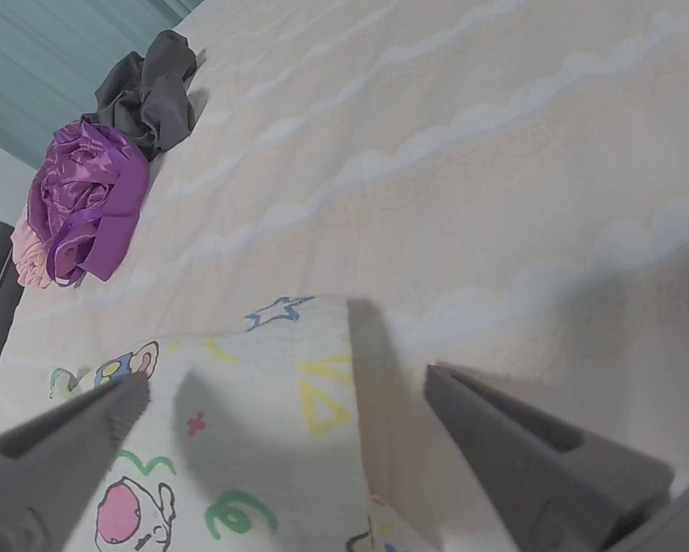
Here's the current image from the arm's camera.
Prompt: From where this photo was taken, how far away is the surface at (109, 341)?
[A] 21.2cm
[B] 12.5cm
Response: A

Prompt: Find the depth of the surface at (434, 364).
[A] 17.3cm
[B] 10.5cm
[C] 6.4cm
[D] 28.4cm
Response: B

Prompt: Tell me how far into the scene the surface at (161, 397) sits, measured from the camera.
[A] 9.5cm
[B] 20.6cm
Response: A

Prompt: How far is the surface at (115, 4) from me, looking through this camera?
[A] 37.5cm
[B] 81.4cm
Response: B

